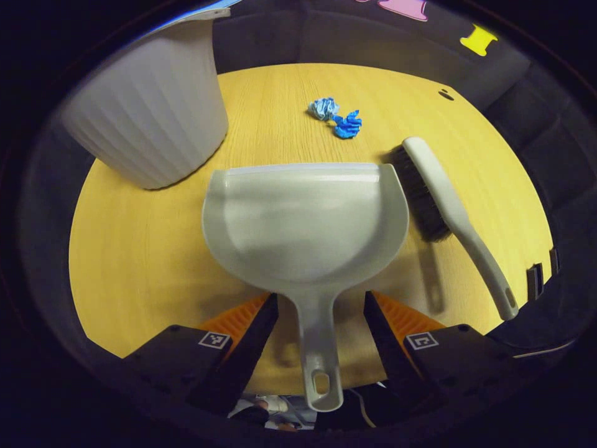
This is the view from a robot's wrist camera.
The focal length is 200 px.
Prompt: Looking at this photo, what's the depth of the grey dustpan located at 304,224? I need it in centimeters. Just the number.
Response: 20.6

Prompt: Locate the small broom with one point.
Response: 450,211

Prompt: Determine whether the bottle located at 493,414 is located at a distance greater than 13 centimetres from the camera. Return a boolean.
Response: No bottle in this image

